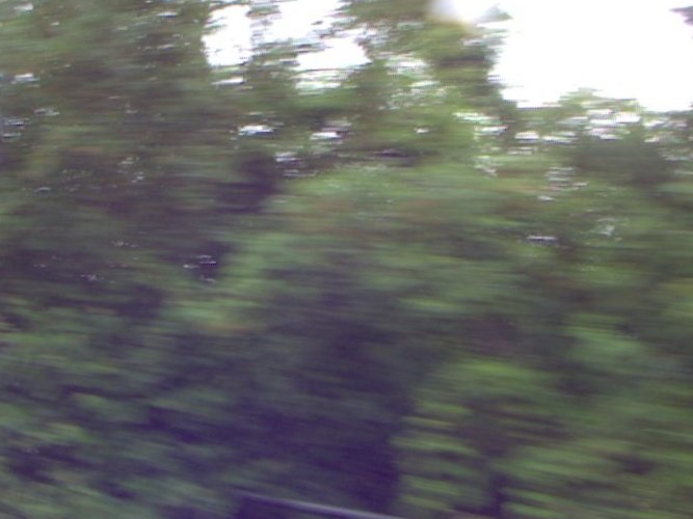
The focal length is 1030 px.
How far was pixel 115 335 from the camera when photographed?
561cm

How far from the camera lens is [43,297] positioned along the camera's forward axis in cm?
584

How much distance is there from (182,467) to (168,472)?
0.27ft

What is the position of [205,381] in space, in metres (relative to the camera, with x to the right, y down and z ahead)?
(-0.79, 0.65, 5.66)

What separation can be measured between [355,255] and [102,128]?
5.17ft

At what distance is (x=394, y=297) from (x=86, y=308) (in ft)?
6.05

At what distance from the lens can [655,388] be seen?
497cm

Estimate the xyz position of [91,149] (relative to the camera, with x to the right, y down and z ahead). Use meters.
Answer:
(-1.33, -0.55, 5.33)

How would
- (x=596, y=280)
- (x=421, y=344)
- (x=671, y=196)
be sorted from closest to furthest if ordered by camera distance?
(x=421, y=344) < (x=671, y=196) < (x=596, y=280)

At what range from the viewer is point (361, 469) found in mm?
5545

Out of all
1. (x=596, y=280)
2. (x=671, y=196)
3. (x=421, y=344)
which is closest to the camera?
(x=421, y=344)

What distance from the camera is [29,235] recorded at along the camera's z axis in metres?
5.64

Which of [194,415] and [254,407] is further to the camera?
[254,407]

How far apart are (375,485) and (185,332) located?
180 cm

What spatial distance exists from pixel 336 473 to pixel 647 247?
2083 mm

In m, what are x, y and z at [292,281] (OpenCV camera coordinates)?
(-0.27, 0.11, 5.00)

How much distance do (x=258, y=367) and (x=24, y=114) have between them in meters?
1.88

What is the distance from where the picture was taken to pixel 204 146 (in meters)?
6.24

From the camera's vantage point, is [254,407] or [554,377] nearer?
[554,377]

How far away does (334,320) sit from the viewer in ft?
18.4

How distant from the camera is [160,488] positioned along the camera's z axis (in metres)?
5.40

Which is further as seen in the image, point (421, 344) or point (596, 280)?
point (596, 280)

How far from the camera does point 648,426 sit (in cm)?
472
